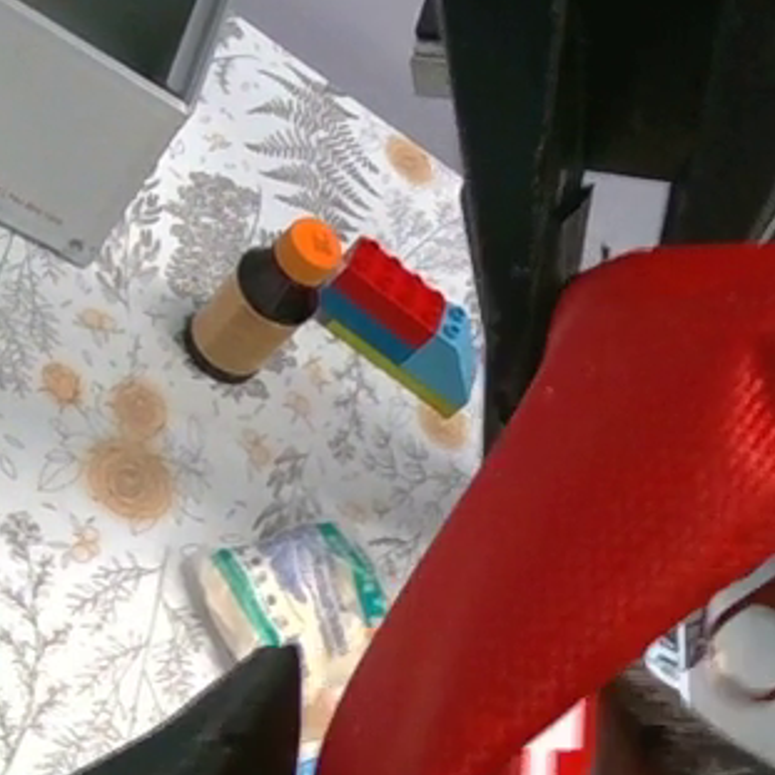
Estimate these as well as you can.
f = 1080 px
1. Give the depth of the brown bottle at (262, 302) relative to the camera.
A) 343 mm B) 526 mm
B) 526 mm
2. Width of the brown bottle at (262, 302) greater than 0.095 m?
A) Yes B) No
B) No
